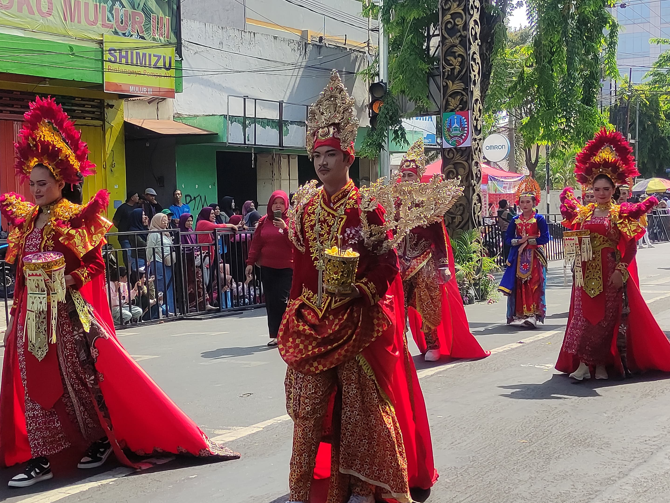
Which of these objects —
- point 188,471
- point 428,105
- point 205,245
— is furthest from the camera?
point 428,105

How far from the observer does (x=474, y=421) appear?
21.1 feet

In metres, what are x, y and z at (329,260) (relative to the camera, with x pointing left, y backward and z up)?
(0.03, -4.18, -0.05)

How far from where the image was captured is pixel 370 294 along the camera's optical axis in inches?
169

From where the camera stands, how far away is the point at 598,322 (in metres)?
7.90

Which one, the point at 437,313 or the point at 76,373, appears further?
the point at 437,313

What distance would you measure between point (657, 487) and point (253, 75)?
22.8m

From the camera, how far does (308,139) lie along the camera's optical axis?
177 inches

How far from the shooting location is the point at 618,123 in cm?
4745

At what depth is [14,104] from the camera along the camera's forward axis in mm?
18102

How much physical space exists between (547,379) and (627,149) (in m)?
2.17

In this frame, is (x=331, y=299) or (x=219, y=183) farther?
(x=219, y=183)

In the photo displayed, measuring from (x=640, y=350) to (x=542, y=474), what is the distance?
3.33 metres

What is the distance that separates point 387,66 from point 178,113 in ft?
21.6

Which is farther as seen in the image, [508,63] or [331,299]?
[508,63]

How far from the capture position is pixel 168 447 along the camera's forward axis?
5300mm

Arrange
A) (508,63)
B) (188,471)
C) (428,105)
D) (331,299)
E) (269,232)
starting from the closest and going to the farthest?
(331,299) < (188,471) < (269,232) < (428,105) < (508,63)

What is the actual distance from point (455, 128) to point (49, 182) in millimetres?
10439

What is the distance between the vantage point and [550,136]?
20.1 metres

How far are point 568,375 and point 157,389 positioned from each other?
432 centimetres

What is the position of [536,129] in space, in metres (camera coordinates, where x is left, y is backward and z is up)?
(-4.60, -20.28, 2.80)

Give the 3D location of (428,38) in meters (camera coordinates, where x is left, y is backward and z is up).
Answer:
(-2.01, -19.03, 4.60)

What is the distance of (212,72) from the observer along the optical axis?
24.7m
